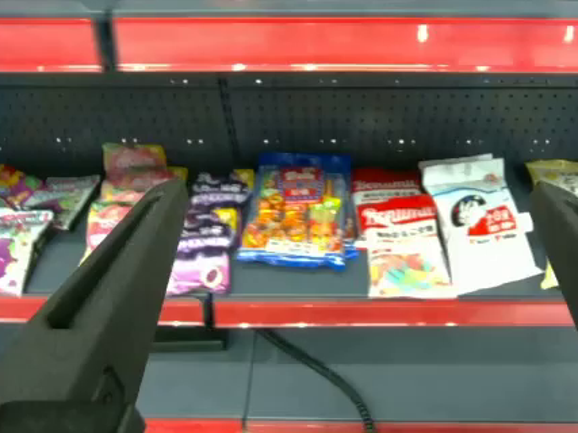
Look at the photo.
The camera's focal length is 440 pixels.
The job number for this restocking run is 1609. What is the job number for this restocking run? The job number for this run is 1609.
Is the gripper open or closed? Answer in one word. Open
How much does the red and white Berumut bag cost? I can't tell its price from this photo.
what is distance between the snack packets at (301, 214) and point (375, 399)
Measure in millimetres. roughly 462 mm
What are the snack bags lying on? They are lying on a dark grey shelf with red edging, in front of a perforated back panel.
